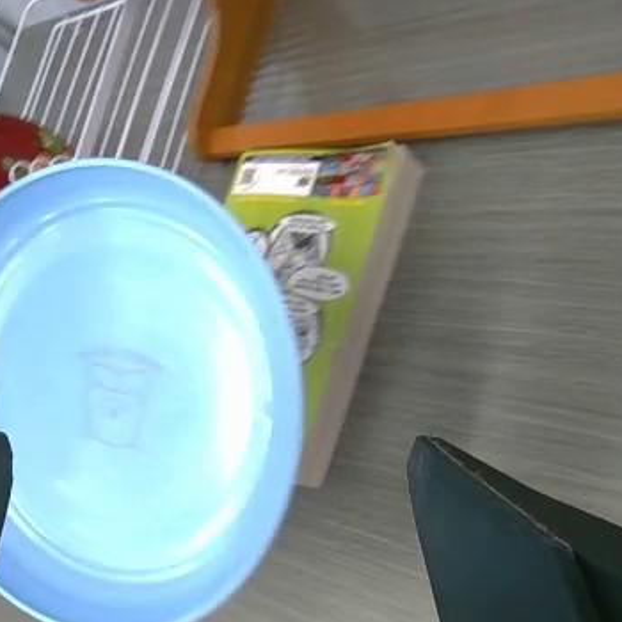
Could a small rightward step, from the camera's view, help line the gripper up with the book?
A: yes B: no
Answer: A
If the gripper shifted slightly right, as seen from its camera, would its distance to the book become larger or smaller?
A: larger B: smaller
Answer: B
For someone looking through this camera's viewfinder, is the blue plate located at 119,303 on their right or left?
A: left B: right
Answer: A
